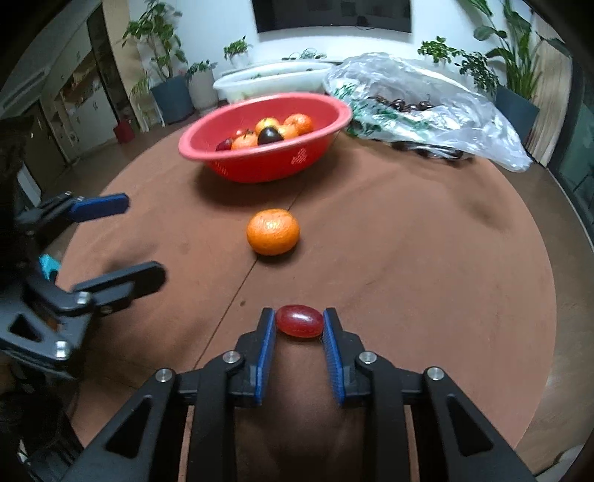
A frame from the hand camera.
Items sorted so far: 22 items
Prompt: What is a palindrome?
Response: A palindrome is a word or phrase that reads the same forwards and backwards.

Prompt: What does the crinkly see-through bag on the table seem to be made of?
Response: Clear plastic

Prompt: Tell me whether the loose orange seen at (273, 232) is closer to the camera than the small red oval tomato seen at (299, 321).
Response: nope

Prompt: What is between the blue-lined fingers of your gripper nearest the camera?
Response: A small, dark red oval fruit

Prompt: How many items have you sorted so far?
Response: 22 items

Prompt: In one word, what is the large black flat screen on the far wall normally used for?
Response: Viewing

